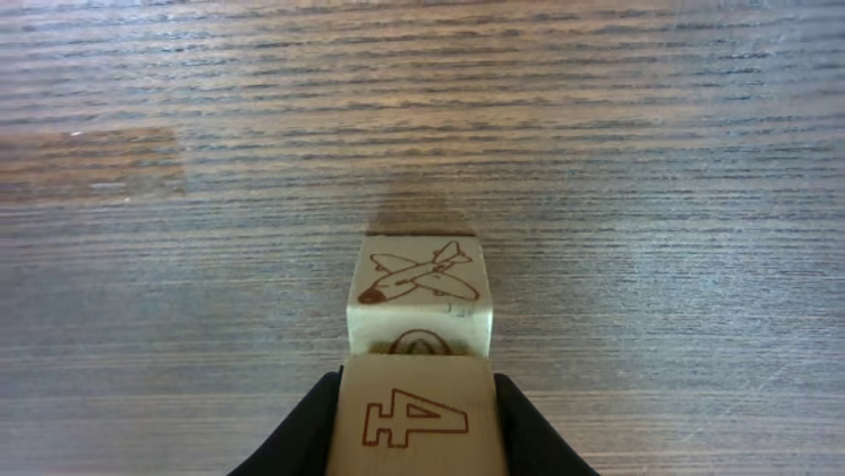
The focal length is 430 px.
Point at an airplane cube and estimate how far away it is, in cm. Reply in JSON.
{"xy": [420, 304], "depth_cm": 8.8}
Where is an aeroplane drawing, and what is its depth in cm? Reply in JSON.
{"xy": [412, 275], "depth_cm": 9.7}
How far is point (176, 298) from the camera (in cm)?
12.5
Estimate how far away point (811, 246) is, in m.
0.112
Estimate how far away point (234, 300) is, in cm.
12.5
